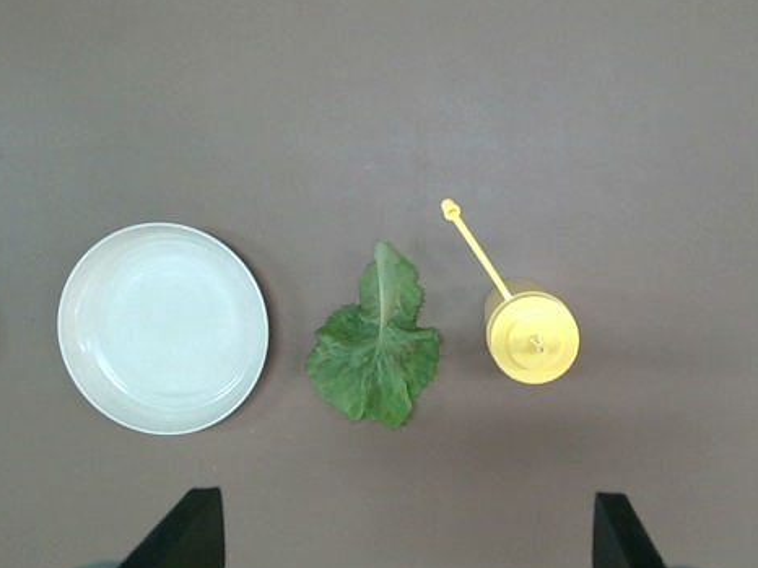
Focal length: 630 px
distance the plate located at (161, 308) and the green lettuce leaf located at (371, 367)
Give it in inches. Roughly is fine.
About 8 inches
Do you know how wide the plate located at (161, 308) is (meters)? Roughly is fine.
About 0.20 meters
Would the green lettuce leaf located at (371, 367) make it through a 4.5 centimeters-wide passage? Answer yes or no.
No
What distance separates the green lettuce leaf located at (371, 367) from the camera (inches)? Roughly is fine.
About 23 inches
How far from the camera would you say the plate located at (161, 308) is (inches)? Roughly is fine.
About 23 inches
